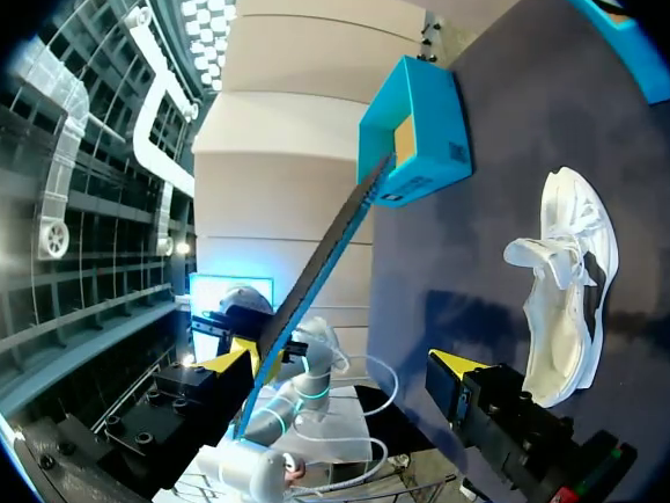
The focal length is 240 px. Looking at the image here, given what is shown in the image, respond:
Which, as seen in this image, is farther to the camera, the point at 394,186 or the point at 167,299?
the point at 167,299

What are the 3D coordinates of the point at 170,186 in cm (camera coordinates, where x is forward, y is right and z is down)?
(495.7, -411.2, -169.7)

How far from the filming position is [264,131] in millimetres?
1615

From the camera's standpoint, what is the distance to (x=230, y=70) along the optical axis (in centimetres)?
153.8

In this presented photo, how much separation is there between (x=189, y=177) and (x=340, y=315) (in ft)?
17.864

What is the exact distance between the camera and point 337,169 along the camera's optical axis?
1714mm

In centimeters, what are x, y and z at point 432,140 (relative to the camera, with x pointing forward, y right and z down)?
(40.7, 18.4, -21.4)

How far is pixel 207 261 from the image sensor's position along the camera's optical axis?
1.829 meters

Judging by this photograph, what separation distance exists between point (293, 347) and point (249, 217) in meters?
1.695

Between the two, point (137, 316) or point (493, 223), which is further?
point (137, 316)

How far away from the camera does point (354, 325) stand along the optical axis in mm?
2032

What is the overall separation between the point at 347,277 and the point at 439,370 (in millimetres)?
1973

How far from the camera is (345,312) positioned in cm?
200.8

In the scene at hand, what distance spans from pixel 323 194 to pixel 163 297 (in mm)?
6297

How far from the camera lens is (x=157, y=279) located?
5416mm

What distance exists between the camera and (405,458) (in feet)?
5.207

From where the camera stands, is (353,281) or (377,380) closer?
(377,380)
